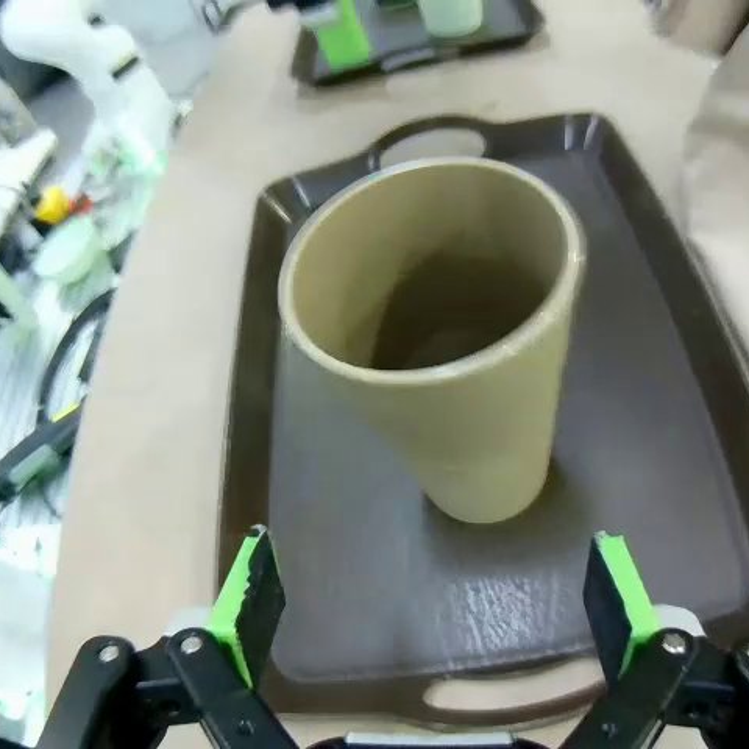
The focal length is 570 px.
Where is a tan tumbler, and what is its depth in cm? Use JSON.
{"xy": [429, 281], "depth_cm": 22.3}
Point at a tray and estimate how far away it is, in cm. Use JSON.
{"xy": [406, 596], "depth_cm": 26.8}
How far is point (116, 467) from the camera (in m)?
0.355
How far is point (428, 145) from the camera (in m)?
0.422
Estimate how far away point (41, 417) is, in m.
0.595
